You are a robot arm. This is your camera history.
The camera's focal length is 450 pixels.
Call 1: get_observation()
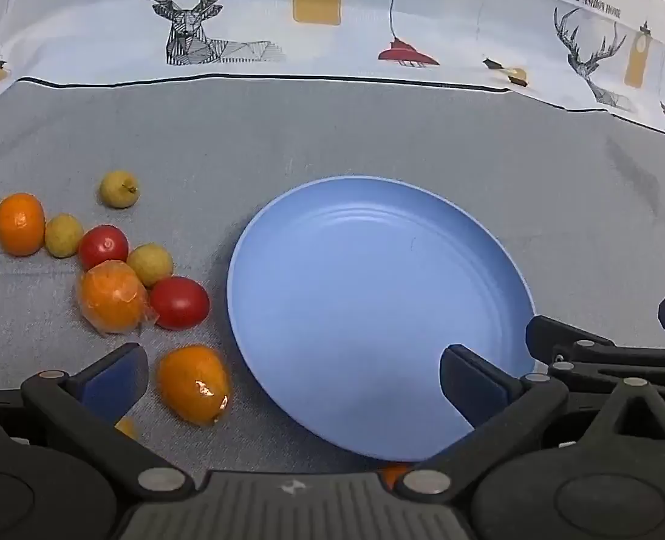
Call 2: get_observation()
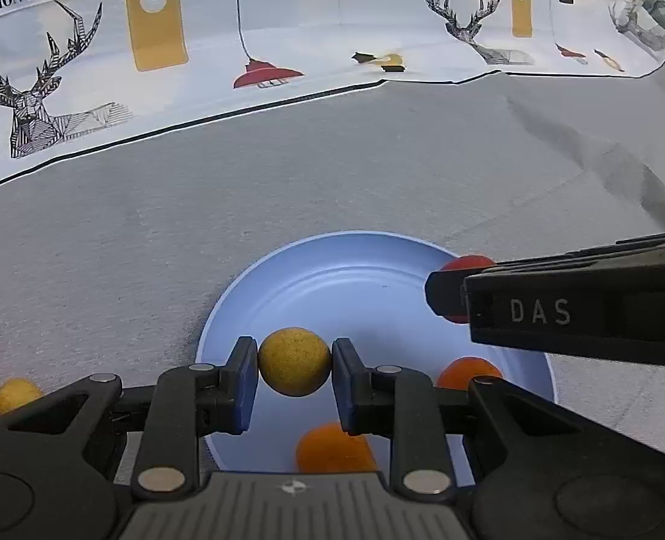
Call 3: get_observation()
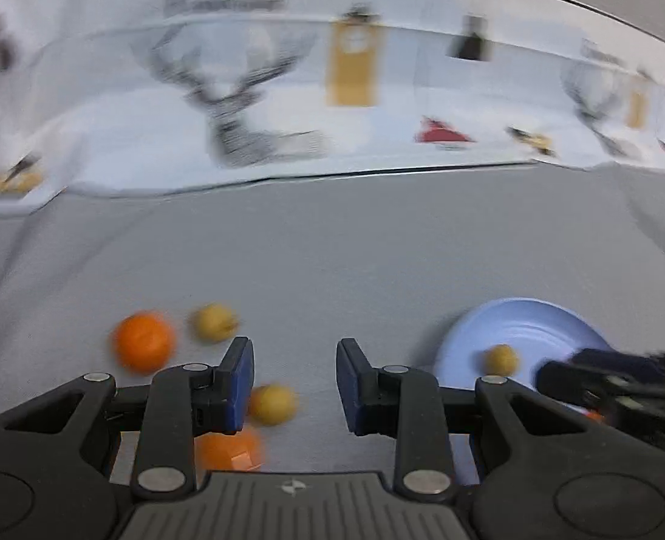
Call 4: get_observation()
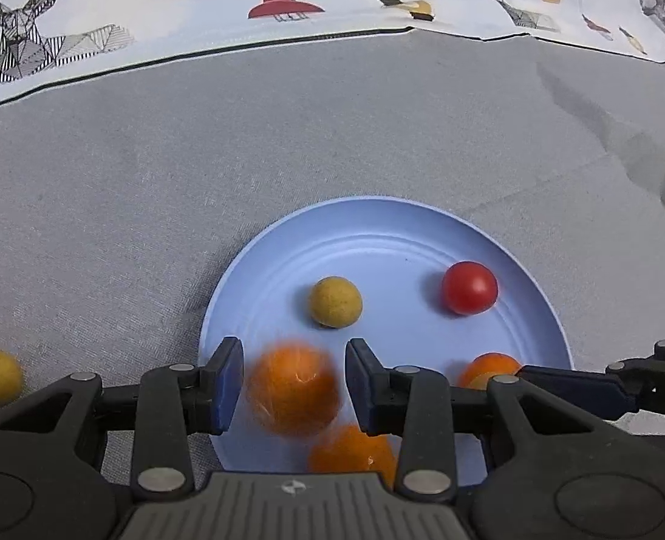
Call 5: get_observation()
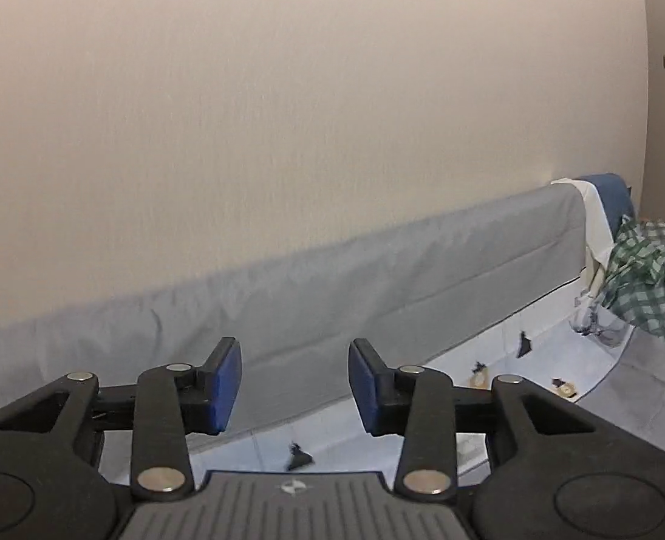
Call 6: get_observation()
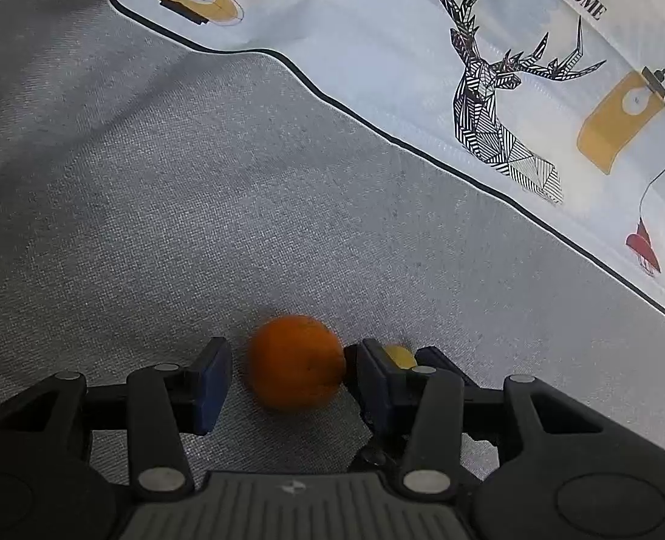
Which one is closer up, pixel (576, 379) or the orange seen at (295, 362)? The nearer one is the orange seen at (295, 362).
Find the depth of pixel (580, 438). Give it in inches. Approximately 2.7 inches.
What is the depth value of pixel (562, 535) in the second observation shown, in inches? Close to 1.8 inches.
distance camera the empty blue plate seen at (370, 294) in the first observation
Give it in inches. Roughly 11.5 inches from the viewpoint.
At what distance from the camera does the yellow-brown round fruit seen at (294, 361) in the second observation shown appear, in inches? 5.5 inches or so.
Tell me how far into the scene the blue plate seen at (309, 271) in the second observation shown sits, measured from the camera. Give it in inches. Looks like 11.2 inches.
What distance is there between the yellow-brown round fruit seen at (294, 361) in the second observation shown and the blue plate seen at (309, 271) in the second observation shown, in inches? They're about 5.8 inches apart.
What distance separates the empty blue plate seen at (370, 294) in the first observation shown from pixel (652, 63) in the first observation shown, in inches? approx 32.4 inches
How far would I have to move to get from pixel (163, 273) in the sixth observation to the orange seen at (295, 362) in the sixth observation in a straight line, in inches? About 2.6 inches apart.
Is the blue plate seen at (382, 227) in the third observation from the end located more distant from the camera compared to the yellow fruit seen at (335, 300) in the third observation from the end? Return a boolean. true
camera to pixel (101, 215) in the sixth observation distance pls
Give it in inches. About 6.6 inches.
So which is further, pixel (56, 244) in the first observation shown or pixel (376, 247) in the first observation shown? My answer is pixel (376, 247) in the first observation shown.
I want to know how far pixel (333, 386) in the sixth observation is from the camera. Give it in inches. The camera is 6.7 inches from pixel (333, 386) in the sixth observation.
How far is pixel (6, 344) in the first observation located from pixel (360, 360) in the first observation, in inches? Somewhere around 8.3 inches.
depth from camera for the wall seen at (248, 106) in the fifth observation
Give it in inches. Depth: 29.5 inches.
